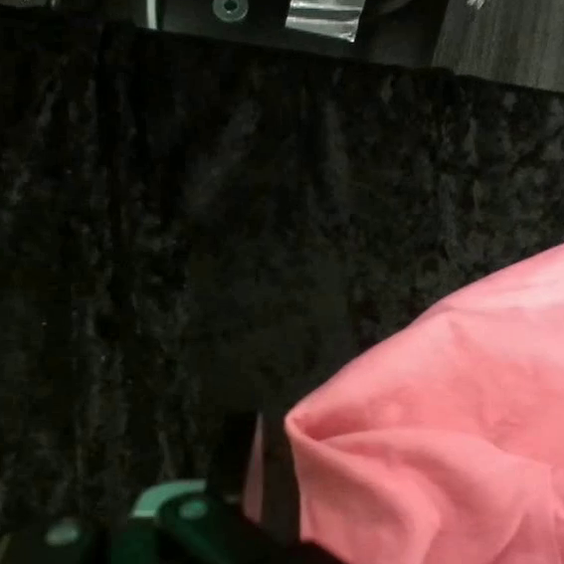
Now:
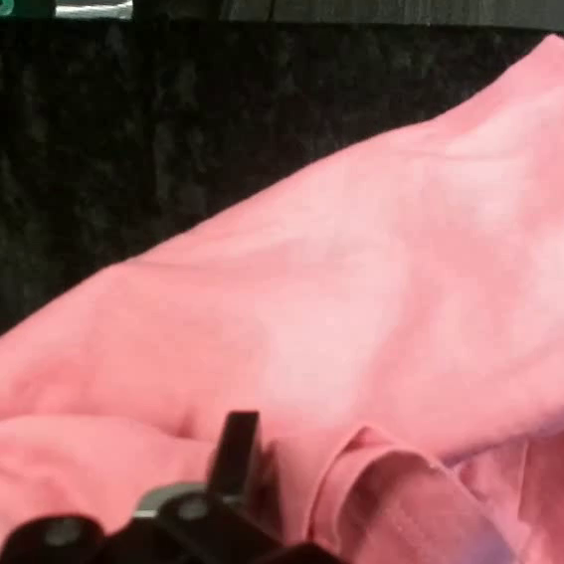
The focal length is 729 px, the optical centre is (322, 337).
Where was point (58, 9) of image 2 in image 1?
[289, 18]
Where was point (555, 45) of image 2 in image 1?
out of view
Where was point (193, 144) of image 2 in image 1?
[474, 195]
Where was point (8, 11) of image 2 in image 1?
[242, 15]
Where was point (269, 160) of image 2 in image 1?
[539, 217]
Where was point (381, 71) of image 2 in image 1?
out of view
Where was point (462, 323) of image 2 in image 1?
out of view
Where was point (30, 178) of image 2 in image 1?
[332, 208]
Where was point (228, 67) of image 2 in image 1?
[505, 127]
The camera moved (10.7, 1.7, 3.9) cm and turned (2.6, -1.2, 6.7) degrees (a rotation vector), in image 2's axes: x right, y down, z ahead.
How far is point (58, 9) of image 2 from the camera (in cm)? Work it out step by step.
In image 1: (289, 18)
Lens distortion: small
With the camera's turn undone = (289, 18) rotated by (-2.6, 1.2, -6.7) degrees = (270, 62)
Shift in x = 270 − 58 = 212 px
Pixels from centre = 270 − 322 = -52 px
Depth = (focal length × move right − pixels from centre × move ahead) / shift = (729 × 10.7 − (-52) × 3.9) / 212 = (7800.3 − (-202.8)) / 212 = 8003.1 / 212 = 37.8 cm
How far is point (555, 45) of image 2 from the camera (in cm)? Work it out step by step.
In image 1: out of view, so can't triangulate
Estimated depth ≈ 24.2 cm
